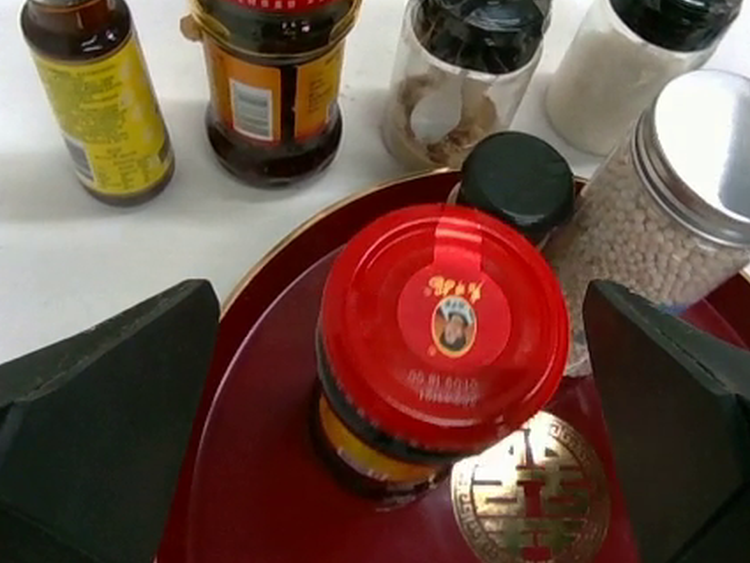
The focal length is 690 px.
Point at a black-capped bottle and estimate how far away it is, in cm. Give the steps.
Location: (516, 177)
Opposite edges: (468, 154), (574, 210)
Apparent size = sqrt((574 - 468)**2 + (210 - 154)**2) = 120 px
True size ~ 4.2 cm
Distance from the camera = focal length * true size / apparent size = 690 * 4.2 / 120 = 24.1 cm
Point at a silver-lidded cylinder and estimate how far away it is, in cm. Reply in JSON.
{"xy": [699, 191], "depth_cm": 19.5}
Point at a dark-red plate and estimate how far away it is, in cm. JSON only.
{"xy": [247, 491], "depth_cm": 27.2}
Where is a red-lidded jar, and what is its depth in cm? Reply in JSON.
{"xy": [442, 323], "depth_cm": 17.6}
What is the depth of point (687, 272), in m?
0.22
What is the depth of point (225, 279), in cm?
31.6
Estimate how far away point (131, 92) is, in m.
0.26
